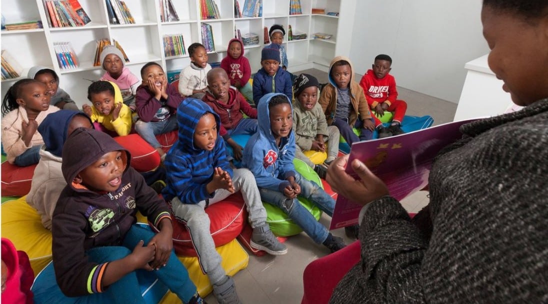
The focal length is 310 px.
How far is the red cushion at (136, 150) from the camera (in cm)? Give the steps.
Endpoints: (129, 134), (152, 170)
Physical span ~ 33.3 cm
Apparent span = sqrt((152 - 129)**2 + (170 - 134)**2) = 43 px
Depth = focal length * physical span / apparent span = 310 * 33.3 / 43 = 240.1 cm
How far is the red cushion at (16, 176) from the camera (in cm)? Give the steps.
Endpoints: (0, 172), (34, 172)
Physical span ~ 22.9 cm
Apparent span = 34 - 0 = 34 px
Depth = focal length * physical span / apparent span = 310 * 22.9 / 34 = 208.8 cm
